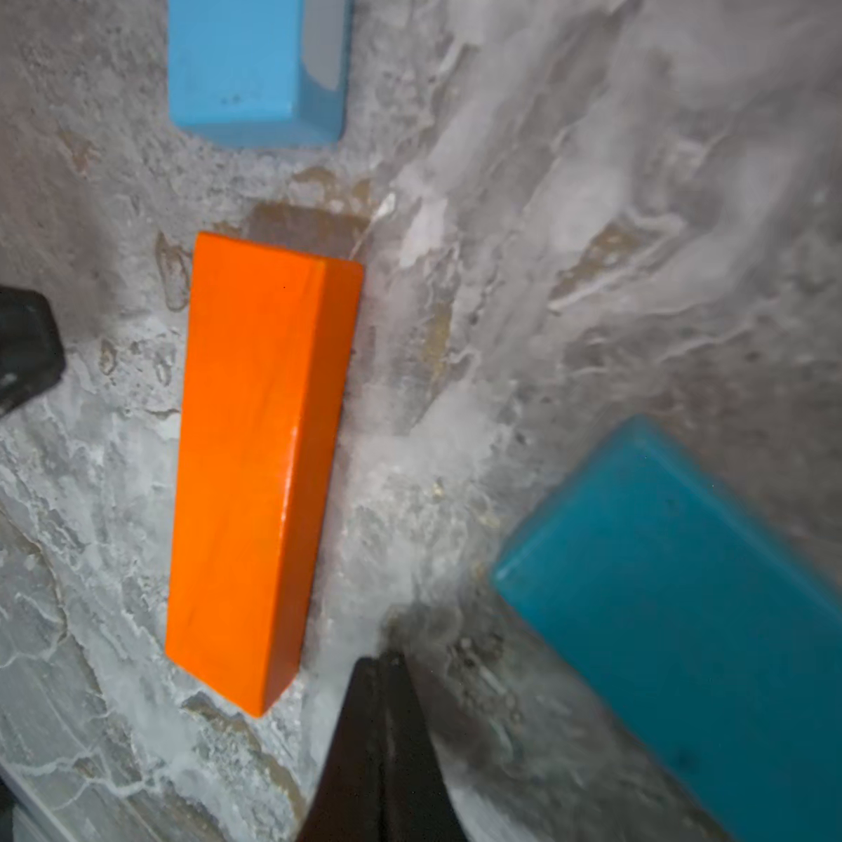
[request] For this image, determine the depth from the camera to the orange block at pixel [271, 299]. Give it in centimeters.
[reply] 7.9 cm
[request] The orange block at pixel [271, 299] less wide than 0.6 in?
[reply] no
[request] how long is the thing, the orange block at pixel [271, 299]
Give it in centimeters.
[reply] 8.6 cm
